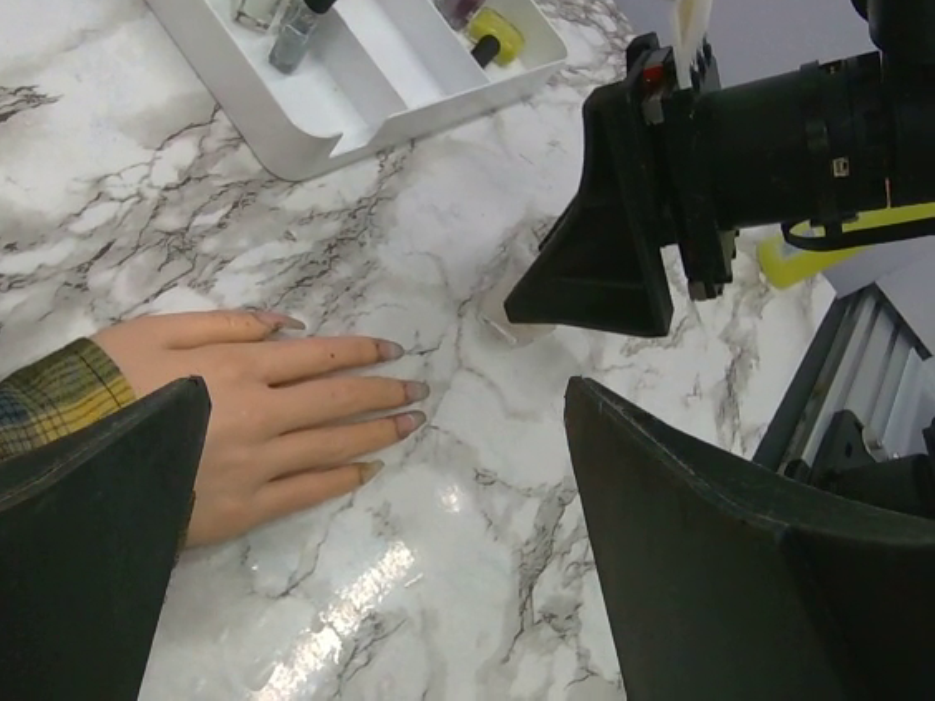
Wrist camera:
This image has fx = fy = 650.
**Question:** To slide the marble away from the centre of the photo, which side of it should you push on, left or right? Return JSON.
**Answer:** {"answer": "right"}

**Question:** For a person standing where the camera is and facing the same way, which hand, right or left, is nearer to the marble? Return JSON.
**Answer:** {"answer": "left"}

